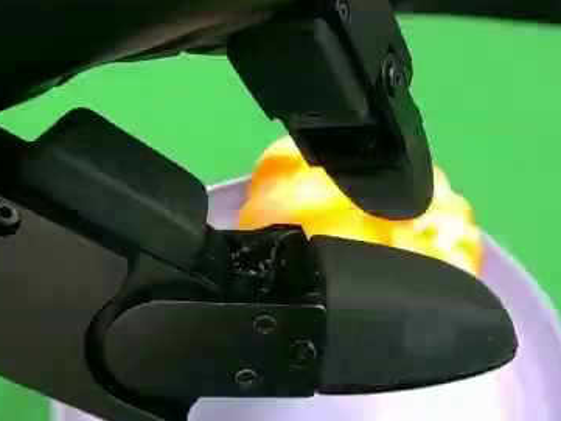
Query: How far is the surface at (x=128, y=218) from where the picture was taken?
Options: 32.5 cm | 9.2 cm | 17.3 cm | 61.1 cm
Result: 9.2 cm
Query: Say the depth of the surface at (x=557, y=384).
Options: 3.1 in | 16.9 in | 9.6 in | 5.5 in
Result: 9.6 in
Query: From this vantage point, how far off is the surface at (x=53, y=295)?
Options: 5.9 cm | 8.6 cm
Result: 8.6 cm
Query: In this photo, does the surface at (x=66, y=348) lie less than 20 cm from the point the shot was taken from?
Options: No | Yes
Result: Yes
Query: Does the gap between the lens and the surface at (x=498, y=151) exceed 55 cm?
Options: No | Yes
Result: No
